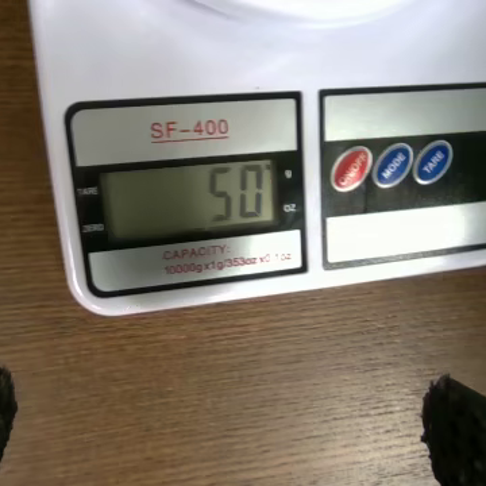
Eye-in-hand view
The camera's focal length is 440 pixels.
Along the camera's viewing axis, the display near (x=216, y=196) is 13.1 cm out.
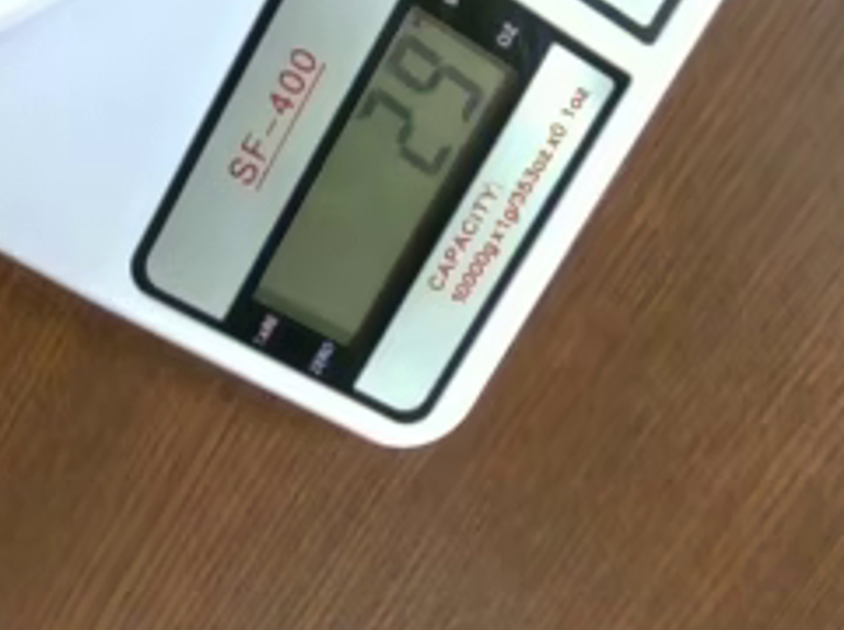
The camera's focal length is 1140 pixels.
Along the camera's viewing axis, the display near (x=443, y=85) is 17.9 cm out.
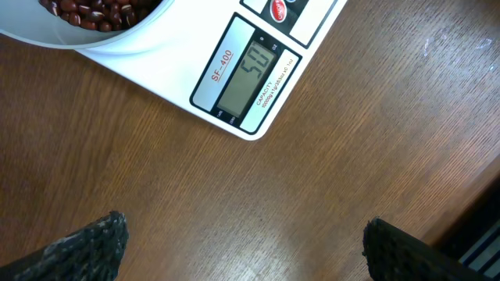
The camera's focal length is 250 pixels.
Along the camera's viewing axis, the display near (x=259, y=57) is 17.6 cm out.
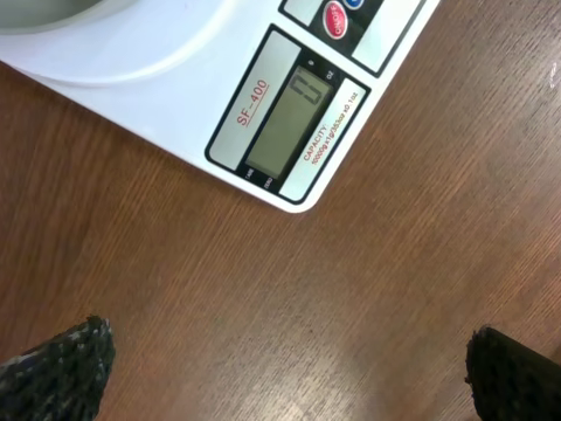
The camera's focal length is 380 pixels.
Along the camera's viewing axis, the display near (x=305, y=94) is 17.9 cm out.
